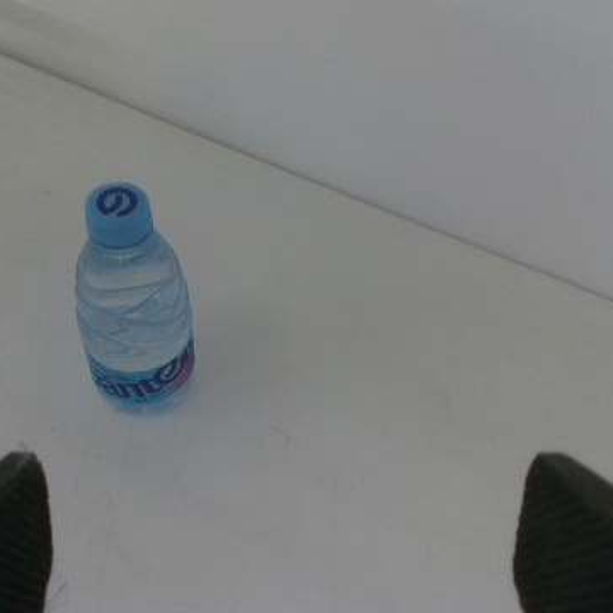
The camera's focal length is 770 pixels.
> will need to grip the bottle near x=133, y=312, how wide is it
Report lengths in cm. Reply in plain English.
About 6.0 cm.
